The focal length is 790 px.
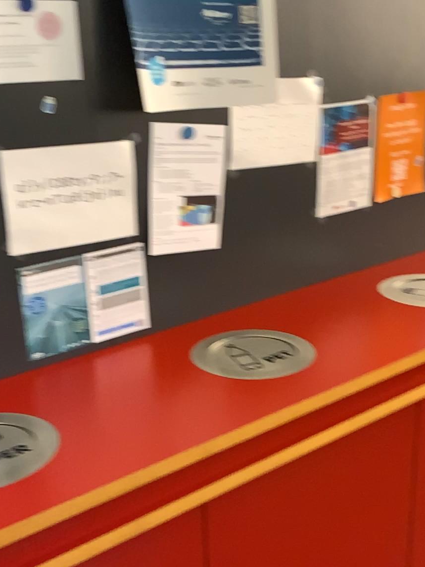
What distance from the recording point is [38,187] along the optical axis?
1630 mm

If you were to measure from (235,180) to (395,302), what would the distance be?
527 mm

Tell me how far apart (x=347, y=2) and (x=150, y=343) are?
3.29 feet

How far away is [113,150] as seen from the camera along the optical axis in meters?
1.71

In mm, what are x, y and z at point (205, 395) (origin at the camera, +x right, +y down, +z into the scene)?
(-13, 226, 1586)

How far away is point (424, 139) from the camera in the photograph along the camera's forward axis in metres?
2.37

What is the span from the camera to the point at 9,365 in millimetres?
1682

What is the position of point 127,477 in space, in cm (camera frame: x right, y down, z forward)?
(-14, 33, 132)

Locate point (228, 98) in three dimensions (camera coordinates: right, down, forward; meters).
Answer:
(0.04, -0.43, 1.85)

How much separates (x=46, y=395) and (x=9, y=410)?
0.28ft

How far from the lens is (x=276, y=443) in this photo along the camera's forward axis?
5.00 ft

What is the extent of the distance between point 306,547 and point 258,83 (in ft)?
3.50

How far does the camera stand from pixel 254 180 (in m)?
1.97

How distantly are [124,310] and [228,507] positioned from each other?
0.55m

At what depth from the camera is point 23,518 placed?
1223mm

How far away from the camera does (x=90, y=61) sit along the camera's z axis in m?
1.63

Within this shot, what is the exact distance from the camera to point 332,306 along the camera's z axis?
6.73ft
